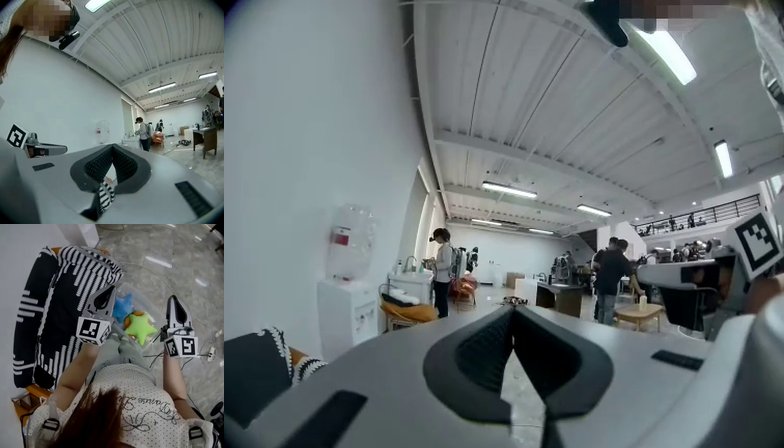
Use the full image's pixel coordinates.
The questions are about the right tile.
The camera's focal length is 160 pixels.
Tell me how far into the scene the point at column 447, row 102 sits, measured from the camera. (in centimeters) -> 164 centimeters.
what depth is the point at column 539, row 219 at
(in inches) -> 200 inches.
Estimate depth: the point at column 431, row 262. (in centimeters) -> 204 centimeters.
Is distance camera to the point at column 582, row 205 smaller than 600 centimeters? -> Yes.
